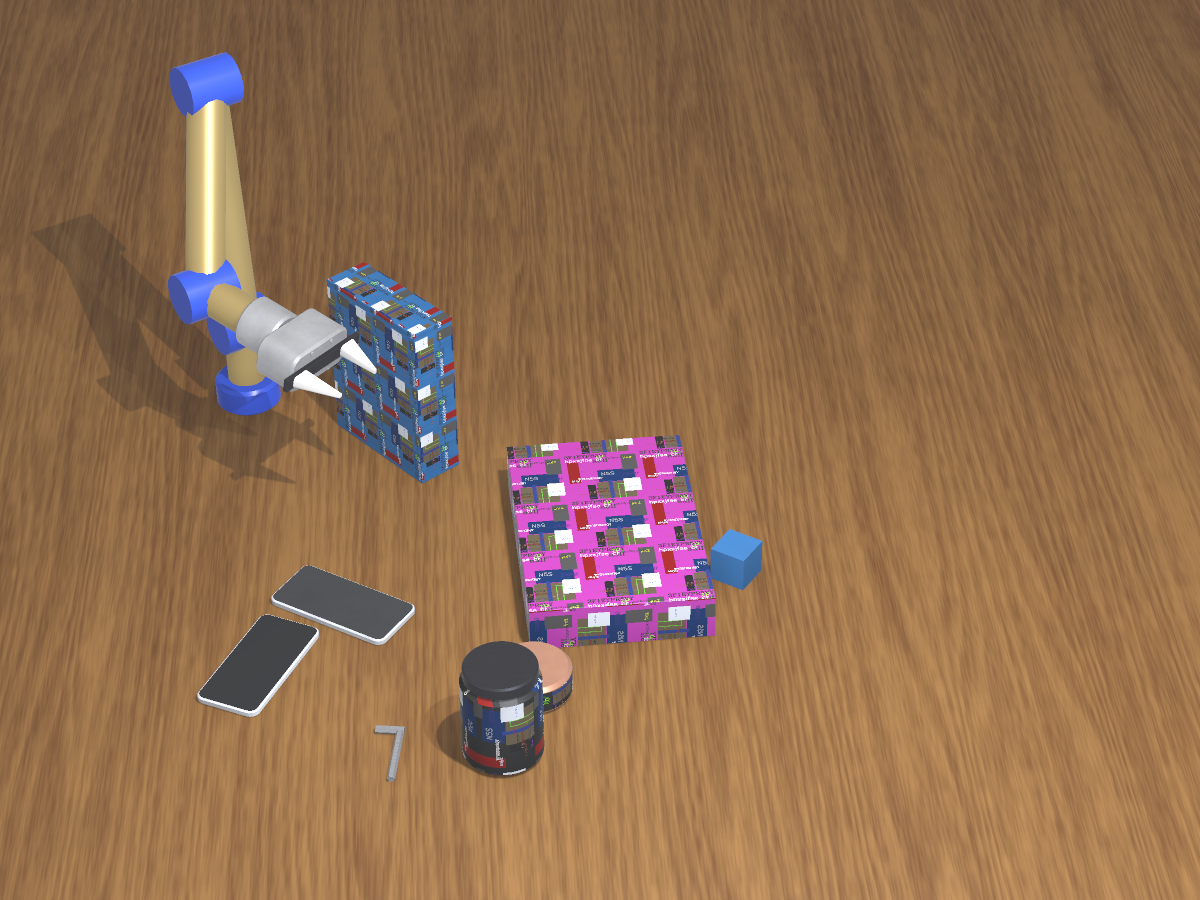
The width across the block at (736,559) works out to 0.06 metres.
